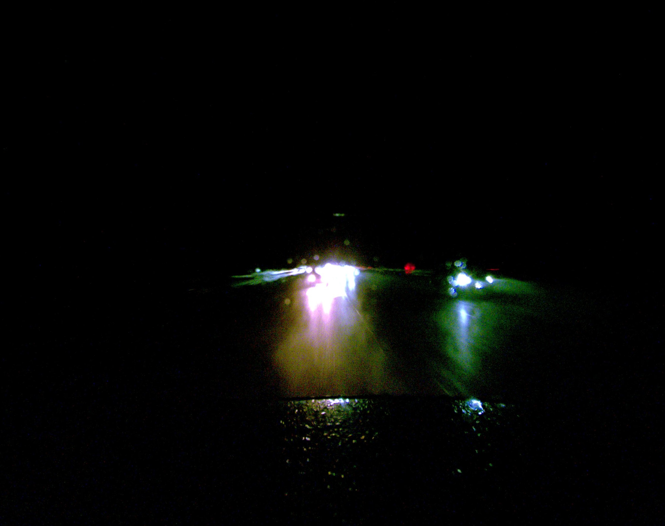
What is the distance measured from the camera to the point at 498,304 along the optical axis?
9.90 meters

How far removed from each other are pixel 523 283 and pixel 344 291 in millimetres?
12485

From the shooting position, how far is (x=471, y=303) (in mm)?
10316

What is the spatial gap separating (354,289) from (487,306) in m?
9.07

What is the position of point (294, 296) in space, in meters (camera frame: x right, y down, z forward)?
(-2.23, 1.91, 14.70)

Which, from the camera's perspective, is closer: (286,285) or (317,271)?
(317,271)

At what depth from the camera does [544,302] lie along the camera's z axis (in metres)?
10.2

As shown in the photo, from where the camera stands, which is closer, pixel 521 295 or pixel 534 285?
pixel 521 295

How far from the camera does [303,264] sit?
7268 cm

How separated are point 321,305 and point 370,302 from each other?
2.21 metres

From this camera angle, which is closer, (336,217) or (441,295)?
(441,295)

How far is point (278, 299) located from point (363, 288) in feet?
22.6

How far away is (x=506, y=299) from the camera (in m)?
11.0

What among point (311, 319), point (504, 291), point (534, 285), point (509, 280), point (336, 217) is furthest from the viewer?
point (336, 217)

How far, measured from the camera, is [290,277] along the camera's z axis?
37217mm

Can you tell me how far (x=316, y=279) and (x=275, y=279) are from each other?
10423mm

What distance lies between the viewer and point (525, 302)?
10.2 meters

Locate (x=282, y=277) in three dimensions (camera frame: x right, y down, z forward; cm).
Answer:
(-678, 202, 3449)

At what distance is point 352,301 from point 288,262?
5380cm

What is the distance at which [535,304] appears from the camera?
31.4 feet

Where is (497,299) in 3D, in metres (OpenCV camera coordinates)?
(7.27, 1.60, 11.26)

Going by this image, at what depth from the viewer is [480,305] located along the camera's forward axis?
9773mm

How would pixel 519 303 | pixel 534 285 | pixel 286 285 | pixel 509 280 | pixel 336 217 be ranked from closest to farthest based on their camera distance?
pixel 519 303, pixel 534 285, pixel 509 280, pixel 286 285, pixel 336 217
